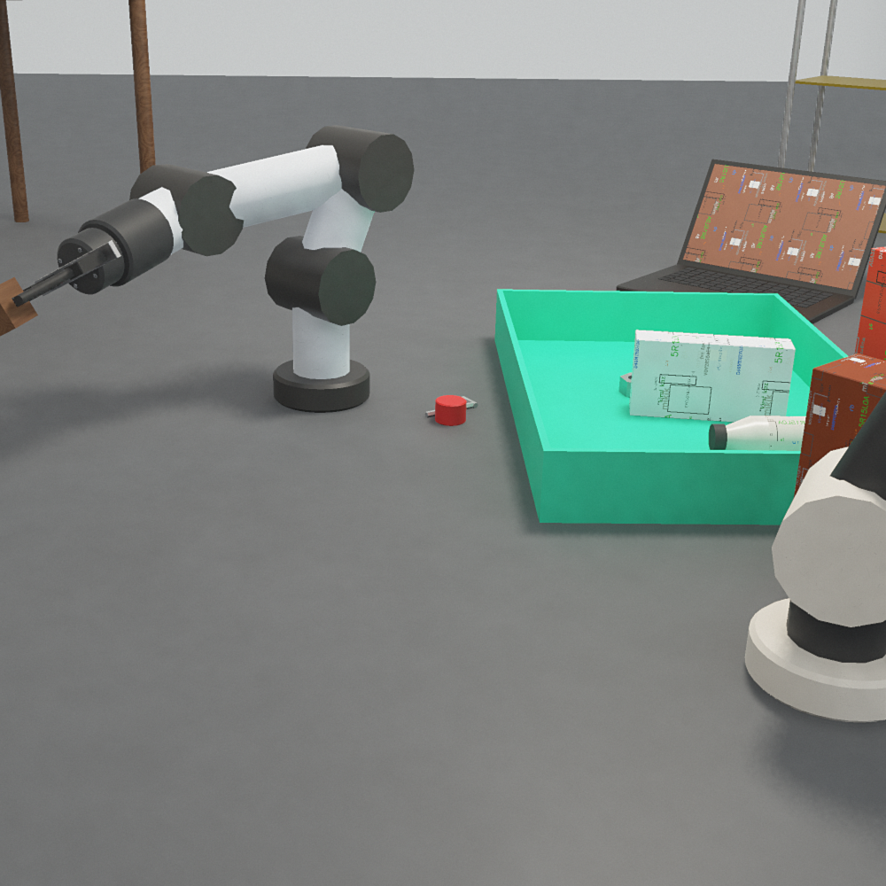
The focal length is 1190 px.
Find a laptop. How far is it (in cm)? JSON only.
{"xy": [777, 237], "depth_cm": 203.9}
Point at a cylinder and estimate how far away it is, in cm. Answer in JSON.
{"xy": [450, 410], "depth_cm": 138.1}
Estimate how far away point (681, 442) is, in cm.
135.1
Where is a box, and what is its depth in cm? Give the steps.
Pixel: (710, 376)
Endpoints: (632, 373), (789, 382)
Size in the image = sqrt((789 - 632)**2 + (382 - 373)**2) = 157 px
Physical size ~ 18.2 cm
Depth = focal length * physical size / size in the image = 1190 * 18.2 / 157 = 137.9 cm
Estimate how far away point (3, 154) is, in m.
3.160
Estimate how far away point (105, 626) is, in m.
0.956
